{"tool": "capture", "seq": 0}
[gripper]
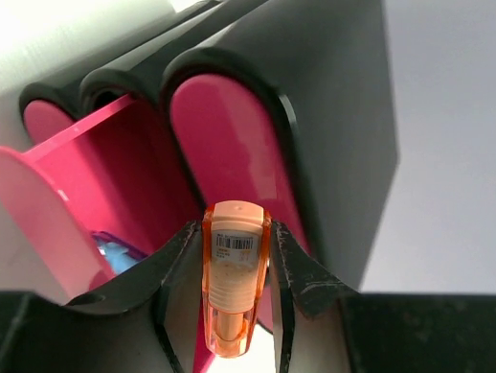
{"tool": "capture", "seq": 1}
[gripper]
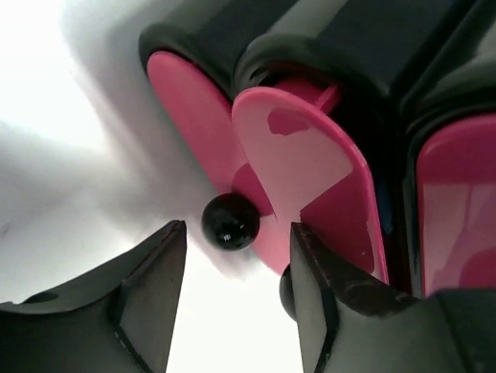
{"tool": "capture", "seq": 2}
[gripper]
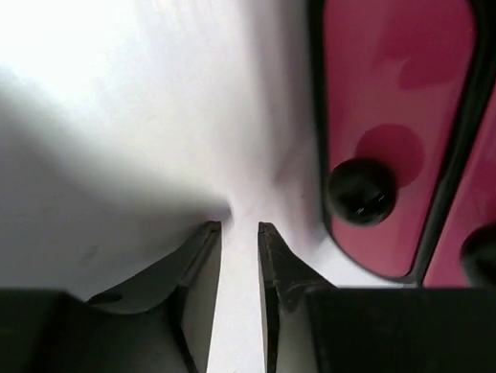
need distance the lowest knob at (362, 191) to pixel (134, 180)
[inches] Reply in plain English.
Roughly 3.4 inches.
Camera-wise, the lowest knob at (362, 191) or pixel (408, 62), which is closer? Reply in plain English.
That would be pixel (408, 62).
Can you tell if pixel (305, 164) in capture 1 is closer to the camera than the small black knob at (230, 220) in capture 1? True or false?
True.
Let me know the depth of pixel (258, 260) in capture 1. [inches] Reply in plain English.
Around 11.5 inches.
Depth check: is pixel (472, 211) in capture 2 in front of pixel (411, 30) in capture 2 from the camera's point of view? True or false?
False.
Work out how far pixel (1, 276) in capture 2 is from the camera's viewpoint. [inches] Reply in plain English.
The camera is 3.7 inches from pixel (1, 276) in capture 2.
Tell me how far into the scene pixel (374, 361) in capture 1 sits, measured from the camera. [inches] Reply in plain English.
2.2 inches, roughly.
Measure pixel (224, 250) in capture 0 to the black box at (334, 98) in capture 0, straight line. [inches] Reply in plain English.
Estimated: 4.0 inches.
